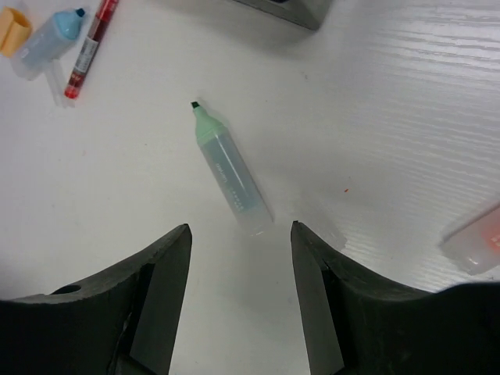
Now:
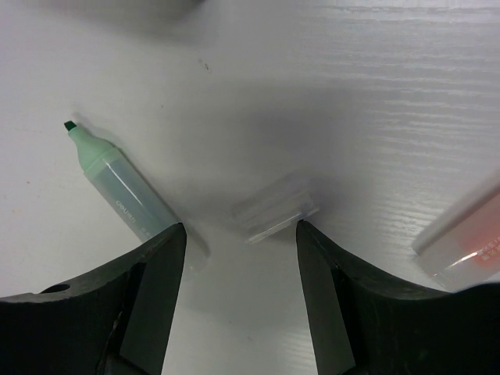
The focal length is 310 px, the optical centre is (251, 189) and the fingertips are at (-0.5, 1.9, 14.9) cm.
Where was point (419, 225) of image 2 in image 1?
[448, 217]
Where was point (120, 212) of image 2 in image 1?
[216, 173]
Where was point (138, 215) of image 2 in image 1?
[230, 177]
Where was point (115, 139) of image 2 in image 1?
[224, 120]
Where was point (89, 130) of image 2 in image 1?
[206, 110]
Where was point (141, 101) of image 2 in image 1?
[251, 95]
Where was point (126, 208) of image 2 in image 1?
[222, 170]
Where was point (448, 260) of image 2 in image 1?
[470, 247]
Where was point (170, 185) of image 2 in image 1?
[257, 165]
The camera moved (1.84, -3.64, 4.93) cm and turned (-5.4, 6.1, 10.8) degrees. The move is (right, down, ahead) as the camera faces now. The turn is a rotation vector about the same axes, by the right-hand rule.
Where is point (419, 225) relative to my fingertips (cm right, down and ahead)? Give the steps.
In image 1: (448, 217)
Lens distortion: small
Corrected for the turn = (448, 217) rotated by (5.4, -6.1, -10.8) degrees = (404, 155)
Disparity in y = 155 - 225 = -70 px
Pixels from centre = 155 - 189 = -34 px
Depth = (focal length * move down - pixels from centre * move ahead) / disparity = (310 * (-3.64) - (-34) * 4.93) / (-70) = (-1128.4 - (-167.62)) / (-70) = -960.78 / (-70) = 13.7 cm
Right of the camera = (x - centre x) * depth / focal length = (419 - 251) * 13.7 / 310 = 7.4 cm
Down from the camera = (y - centre y) * depth / focal length = (225 - 189) * 13.7 / 310 = 1.6 cm
Offset = (right, down, depth) - fingertips = (7.4, 1.6, 13.7) - (-0.5, 1.9, 14.9) = (7.9, -0.3, -1.2) cm
Would closing now pinch that exact spot? no
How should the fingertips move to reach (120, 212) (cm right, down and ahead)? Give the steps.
In image 1: (216, 173)
Lens distortion: small
Corrected for the turn = (216, 173) rotated by (5.4, -6.1, -10.8) degrees = (177, 153)
Disparity in y = 153 - 212 = -59 px
Pixels from centre = 153 - 189 = -36 px
Depth = (focal length * move down - pixels from centre * move ahead) / disparity = (310 * (-3.64) - (-36) * 4.93) / (-59) = (-1128.4 - (-177.48)) / (-59) = -950.92 / (-59) = 16.1 cm
Right of the camera = (x - centre x) * depth / focal length = (120 - 251) * 16.1 / 310 = -6.8 cm
Down from the camera = (y - centre y) * depth / focal length = (212 - 189) * 16.1 / 310 = 1.2 cm
Offset = (right, down, depth) - fingertips = (-6.8, 1.2, 16.1) - (-0.5, 1.9, 14.9) = (-6.3, -0.7, 1.2) cm
Would closing now pinch that exact spot? no
